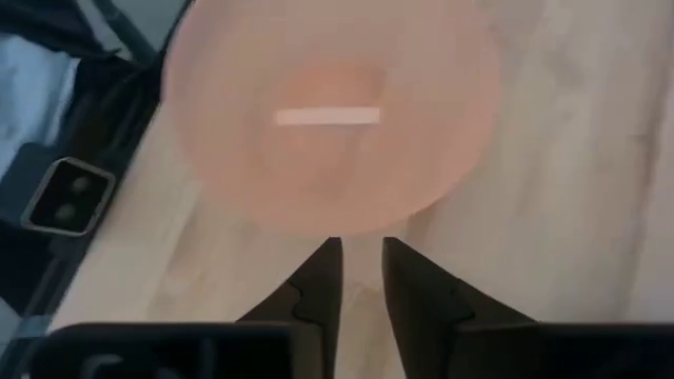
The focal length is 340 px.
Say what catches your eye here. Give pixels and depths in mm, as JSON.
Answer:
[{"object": "pink bowl", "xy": [332, 105], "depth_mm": 241}]

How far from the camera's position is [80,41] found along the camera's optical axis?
10.30 inches

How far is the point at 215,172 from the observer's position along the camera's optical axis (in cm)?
23.3

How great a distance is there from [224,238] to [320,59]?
0.472 ft

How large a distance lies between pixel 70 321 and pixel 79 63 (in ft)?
0.602

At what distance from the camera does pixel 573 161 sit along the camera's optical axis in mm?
224

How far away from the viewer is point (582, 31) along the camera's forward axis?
0.804 feet

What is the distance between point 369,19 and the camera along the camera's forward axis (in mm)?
255

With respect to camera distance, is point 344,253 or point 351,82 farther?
point 351,82

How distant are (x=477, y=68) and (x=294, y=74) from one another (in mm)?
131

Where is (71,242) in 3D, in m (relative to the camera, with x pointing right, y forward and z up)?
(-0.170, 0.216, -0.032)

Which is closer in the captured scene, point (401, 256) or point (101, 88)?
point (401, 256)

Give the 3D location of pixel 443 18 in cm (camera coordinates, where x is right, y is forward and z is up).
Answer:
(8.0, 25.3, 12.9)

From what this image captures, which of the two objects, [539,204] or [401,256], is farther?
[539,204]

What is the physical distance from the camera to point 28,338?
207 millimetres

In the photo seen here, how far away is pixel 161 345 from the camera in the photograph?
0.114 feet

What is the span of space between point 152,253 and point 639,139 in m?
0.332

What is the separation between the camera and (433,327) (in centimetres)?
6.9
